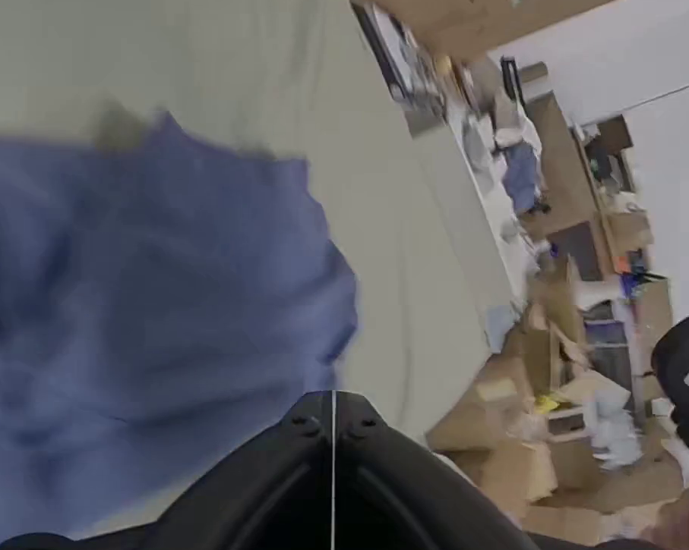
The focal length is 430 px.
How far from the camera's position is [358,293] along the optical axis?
39.7 centimetres

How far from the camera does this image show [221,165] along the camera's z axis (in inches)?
10.57

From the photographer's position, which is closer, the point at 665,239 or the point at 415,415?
the point at 415,415

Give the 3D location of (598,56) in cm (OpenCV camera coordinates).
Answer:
(158.0, -128.1, 210.3)

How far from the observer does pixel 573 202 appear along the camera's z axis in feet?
4.846

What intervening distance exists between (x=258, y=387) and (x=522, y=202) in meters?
0.948

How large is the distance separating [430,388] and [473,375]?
0.149m

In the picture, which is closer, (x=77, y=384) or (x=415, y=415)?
(x=77, y=384)

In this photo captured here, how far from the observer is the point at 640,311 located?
212.7 centimetres

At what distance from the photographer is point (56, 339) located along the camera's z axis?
16.0cm

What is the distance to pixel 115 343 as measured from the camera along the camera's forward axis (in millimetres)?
185

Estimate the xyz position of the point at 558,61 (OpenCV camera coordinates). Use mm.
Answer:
(1330, -1268, 2201)

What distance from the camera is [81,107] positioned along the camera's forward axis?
19.9 cm

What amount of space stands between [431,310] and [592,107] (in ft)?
8.214

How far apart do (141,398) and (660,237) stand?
3.158 m

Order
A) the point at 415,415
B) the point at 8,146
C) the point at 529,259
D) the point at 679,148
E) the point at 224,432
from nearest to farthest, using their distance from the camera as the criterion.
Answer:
the point at 8,146 < the point at 224,432 < the point at 415,415 < the point at 529,259 < the point at 679,148

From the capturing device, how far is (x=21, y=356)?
0.483 ft

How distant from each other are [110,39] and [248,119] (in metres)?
0.128

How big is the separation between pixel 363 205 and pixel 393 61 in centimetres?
31.5

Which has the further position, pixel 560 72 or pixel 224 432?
pixel 560 72

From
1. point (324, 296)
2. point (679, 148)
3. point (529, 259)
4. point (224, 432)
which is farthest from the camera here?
point (679, 148)

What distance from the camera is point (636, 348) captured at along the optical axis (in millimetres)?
2086

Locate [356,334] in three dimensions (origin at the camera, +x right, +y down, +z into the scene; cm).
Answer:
(1.1, 5.2, 37.5)
